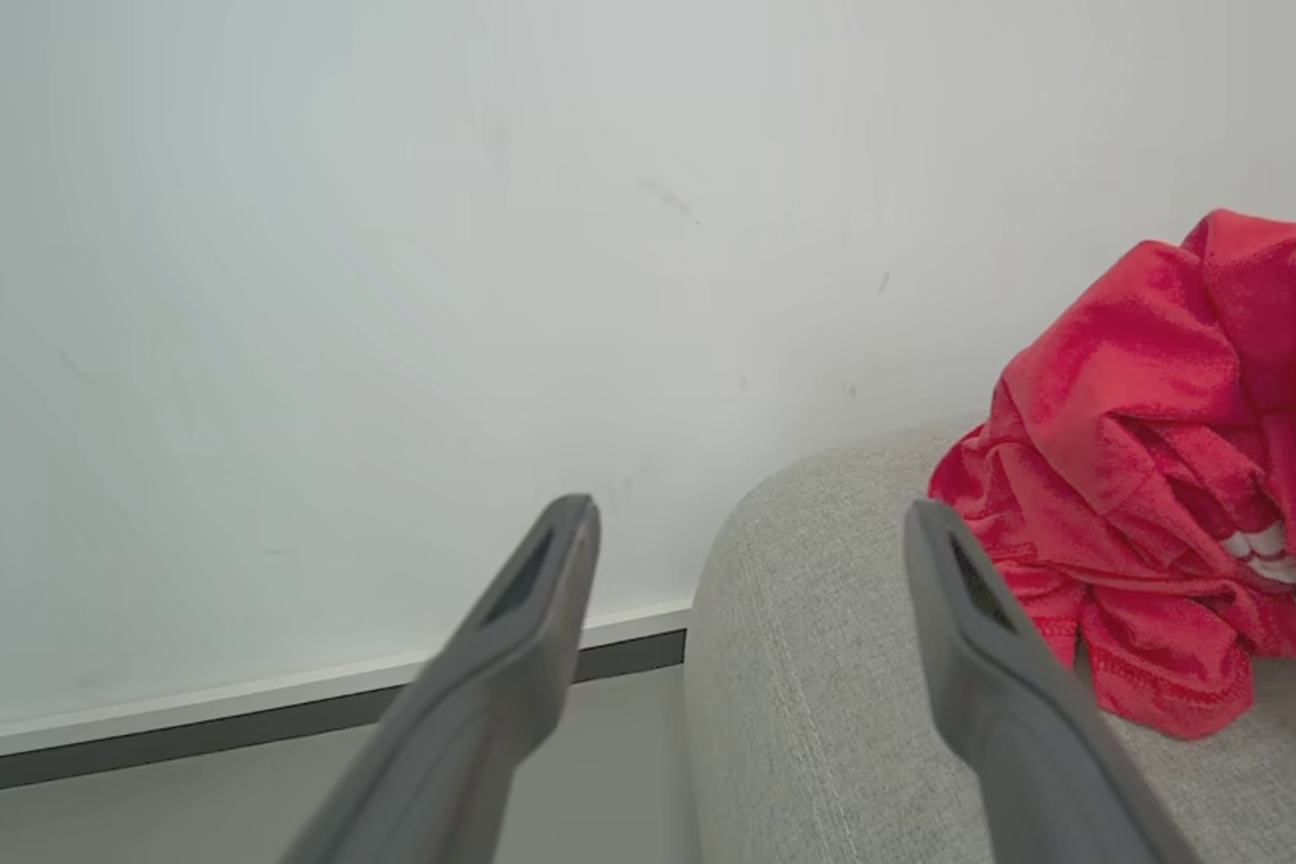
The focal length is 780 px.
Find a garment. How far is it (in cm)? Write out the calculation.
Location: (1218, 459)
Endpoints: (1262, 654), (1279, 224)
Apparent size = √((1279 - 1262)² + (654 - 224)²) = 430 px
Physical size ≈ 11.3 cm
Distance from the camera = focal length · physical size / apparent size = 780 · 11.3 / 430 = 20.5 cm
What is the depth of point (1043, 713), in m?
0.074
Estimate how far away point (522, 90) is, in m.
0.493
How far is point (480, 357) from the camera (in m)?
0.571
